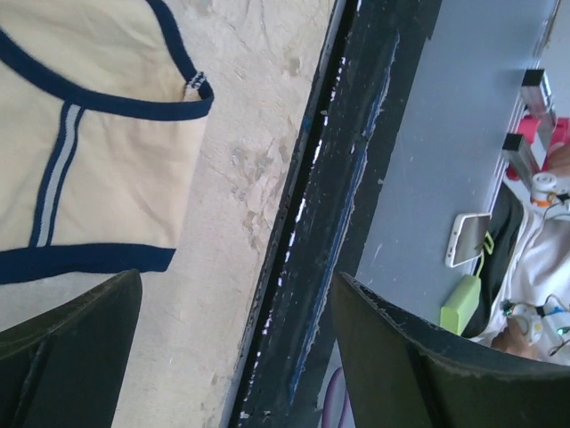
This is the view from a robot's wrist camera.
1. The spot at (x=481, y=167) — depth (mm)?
617 mm
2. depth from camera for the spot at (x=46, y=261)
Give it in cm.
16.0 cm
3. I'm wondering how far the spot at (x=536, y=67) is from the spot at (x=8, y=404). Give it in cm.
88.8 cm
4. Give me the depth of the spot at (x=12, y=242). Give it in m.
0.148 m
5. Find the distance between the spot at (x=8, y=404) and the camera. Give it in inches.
2.5 in
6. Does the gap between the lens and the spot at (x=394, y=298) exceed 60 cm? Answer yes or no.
no
